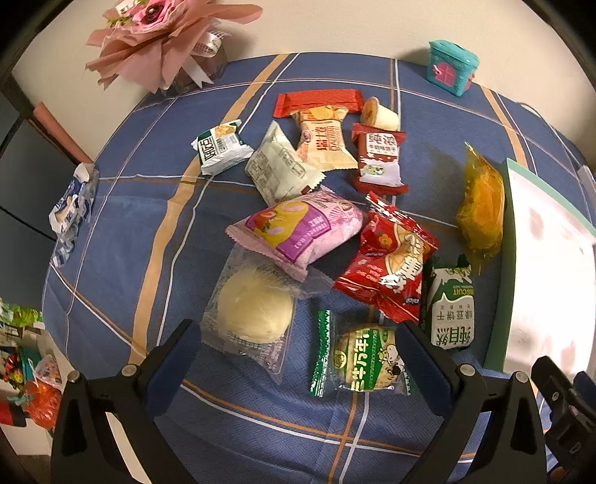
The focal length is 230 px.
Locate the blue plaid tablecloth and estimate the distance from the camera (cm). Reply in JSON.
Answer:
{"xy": [149, 209], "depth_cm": 24.6}

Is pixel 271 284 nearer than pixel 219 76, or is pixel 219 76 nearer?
pixel 271 284

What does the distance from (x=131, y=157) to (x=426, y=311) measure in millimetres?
479

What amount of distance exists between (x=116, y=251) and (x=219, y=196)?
16.8cm

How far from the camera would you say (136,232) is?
238 millimetres

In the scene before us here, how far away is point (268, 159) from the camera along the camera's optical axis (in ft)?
0.642

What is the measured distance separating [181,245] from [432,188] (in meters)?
0.264

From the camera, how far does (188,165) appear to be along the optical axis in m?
0.257

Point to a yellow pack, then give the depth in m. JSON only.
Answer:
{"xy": [481, 209], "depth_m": 0.143}

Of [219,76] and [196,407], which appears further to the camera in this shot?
[219,76]

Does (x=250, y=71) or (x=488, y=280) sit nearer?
(x=488, y=280)

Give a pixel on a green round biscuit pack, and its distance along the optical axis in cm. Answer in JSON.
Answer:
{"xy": [367, 359], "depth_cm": 14.0}

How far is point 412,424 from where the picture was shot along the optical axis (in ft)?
0.423

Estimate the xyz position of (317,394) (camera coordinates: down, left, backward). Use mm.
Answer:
(104, -16, -149)

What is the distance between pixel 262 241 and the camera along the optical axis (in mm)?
148

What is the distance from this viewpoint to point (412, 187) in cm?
19.7

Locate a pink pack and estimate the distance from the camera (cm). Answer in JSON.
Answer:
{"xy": [302, 227], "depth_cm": 14.5}

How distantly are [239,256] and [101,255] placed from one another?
248 millimetres

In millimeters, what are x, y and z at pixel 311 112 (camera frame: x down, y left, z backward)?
(-152, -16, -208)

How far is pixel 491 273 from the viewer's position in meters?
0.156

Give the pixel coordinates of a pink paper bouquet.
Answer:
(160, 41)

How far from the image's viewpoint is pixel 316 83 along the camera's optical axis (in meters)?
0.278

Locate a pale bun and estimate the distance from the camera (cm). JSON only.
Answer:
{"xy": [253, 309], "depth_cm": 15.2}
